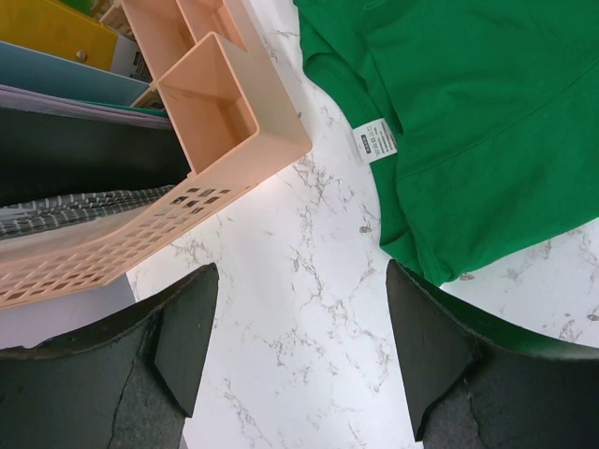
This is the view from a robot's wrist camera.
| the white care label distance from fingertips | 176 millimeters. |
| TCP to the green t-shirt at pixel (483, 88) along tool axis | 152 millimeters. |
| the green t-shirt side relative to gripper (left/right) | Right. |
